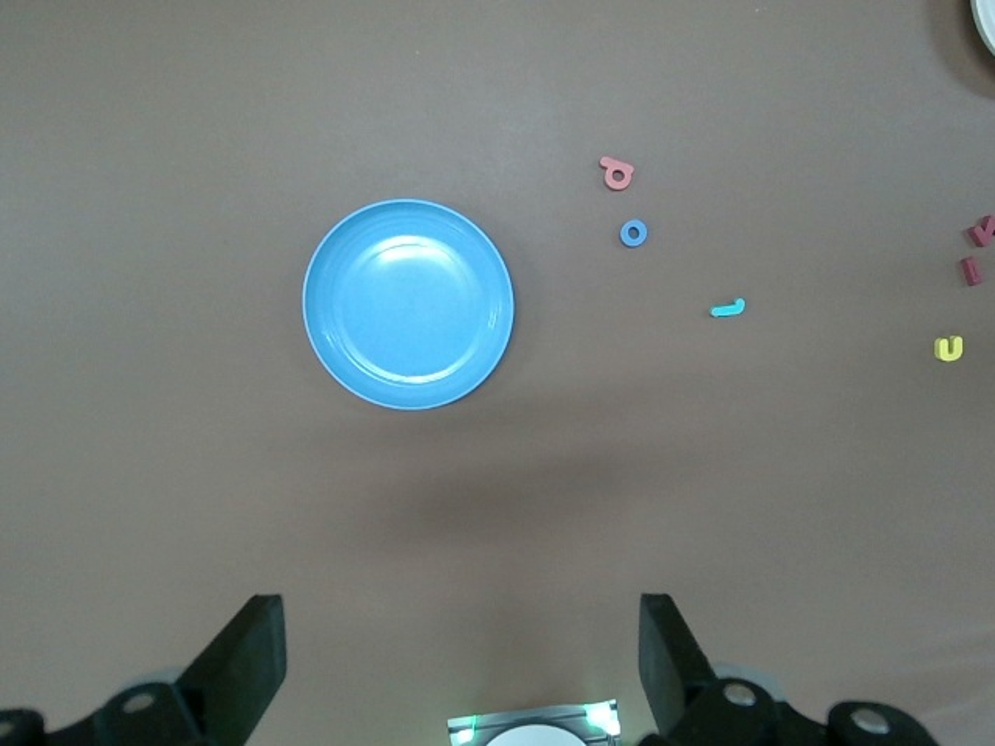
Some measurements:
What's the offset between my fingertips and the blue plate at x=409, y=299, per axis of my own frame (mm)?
80 mm to the left, 103 mm up and 427 mm forward
